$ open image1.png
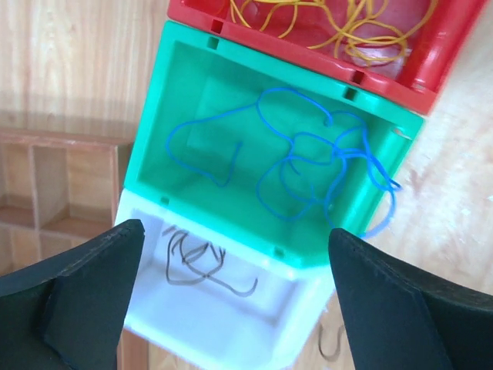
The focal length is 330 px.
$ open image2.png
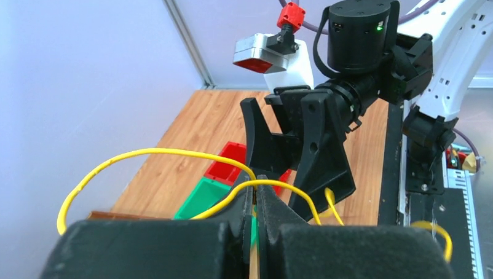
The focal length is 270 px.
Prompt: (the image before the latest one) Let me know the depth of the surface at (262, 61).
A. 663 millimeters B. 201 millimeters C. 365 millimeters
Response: B

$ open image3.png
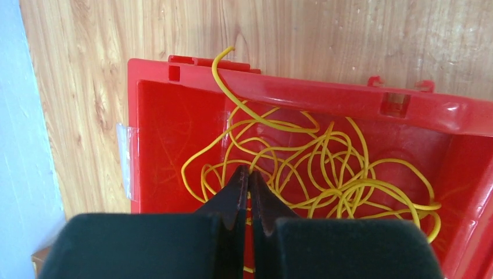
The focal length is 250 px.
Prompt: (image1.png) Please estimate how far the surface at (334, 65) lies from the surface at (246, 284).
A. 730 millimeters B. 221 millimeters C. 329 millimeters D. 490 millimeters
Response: B

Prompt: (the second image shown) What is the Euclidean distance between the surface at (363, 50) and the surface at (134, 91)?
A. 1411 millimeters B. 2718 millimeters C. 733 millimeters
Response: C

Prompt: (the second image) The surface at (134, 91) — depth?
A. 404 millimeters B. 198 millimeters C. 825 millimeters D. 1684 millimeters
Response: C

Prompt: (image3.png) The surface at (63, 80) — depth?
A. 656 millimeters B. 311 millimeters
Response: B

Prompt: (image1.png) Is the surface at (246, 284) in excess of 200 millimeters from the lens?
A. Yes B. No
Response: A

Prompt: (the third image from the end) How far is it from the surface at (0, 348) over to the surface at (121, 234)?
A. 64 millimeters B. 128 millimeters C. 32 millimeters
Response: A

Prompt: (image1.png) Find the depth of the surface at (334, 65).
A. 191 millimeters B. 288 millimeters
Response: A

